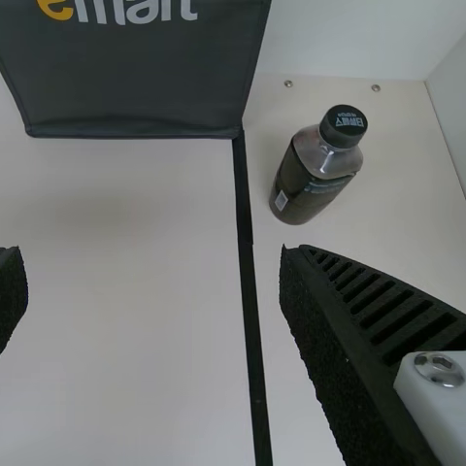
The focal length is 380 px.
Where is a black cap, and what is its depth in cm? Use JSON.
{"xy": [345, 121], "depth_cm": 34.8}
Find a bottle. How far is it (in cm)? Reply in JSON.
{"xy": [322, 157], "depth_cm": 37.3}
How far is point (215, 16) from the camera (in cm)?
36.4
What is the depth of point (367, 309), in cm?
8.3
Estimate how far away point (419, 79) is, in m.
0.603
